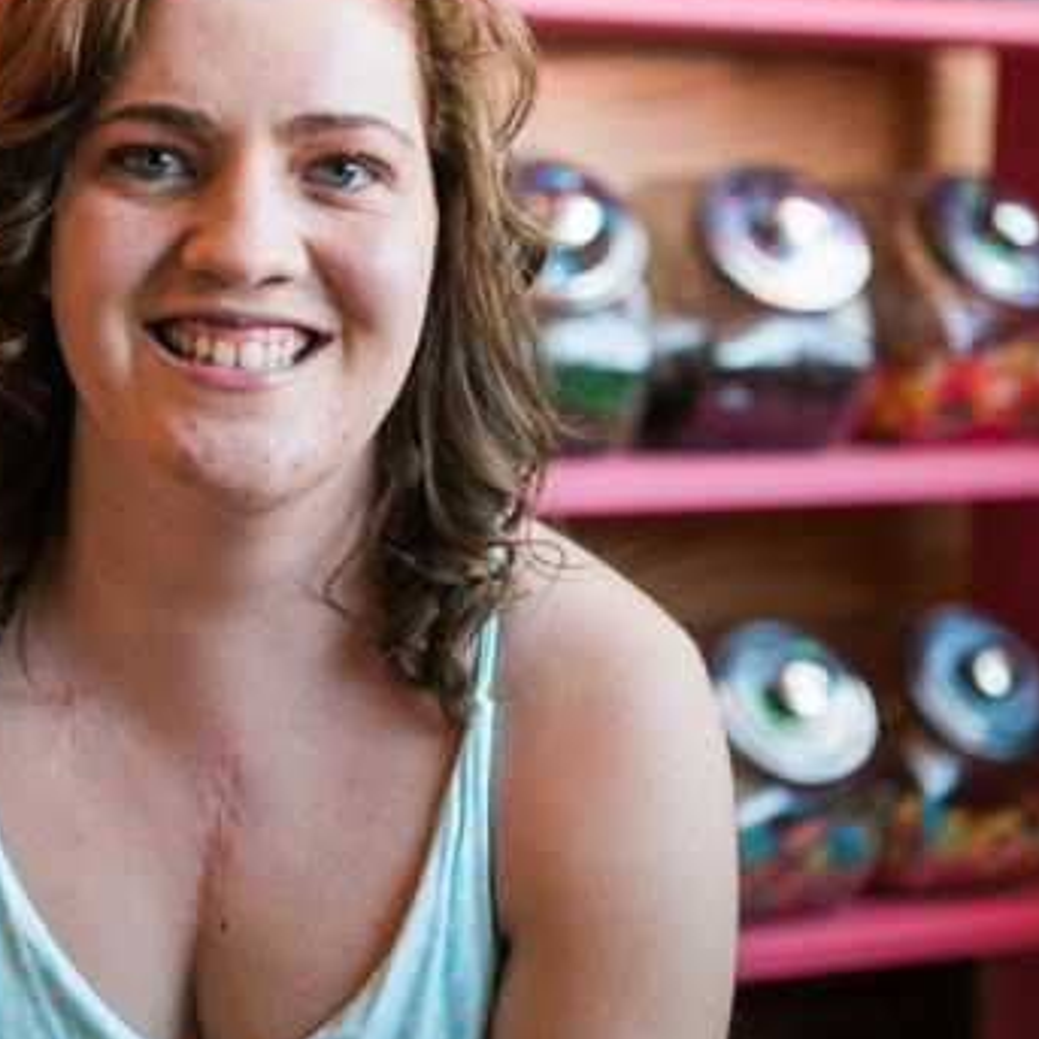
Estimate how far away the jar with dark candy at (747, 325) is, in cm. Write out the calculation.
Edge pixels: (759, 166), (759, 451)
True size ≈ 23.1 cm
Size in the image = 451 - 166 = 285 px
Focal length ≈ 2660 px
Distance from the camera = focal length · true size / size in the image = 2660 · 23.1 / 285 = 215.6 cm
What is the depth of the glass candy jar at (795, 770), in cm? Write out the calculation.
Edge pixels: (776, 619), (816, 910)
True size ≈ 23.6 cm
Size in the image = √((816 - 776)² + (910 - 619)²) = 294 px
Distance from the camera = focal length · true size / size in the image = 2660 · 23.6 / 294 = 213.5 cm
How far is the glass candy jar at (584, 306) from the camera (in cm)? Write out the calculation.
Edge pixels: (565, 160), (610, 452)
True size ≈ 23.1 cm
Size in the image = √((610 - 565)² + (452 - 160)²) = 295 px
Distance from the camera = focal length · true size / size in the image = 2660 · 23.1 / 295 = 208.3 cm
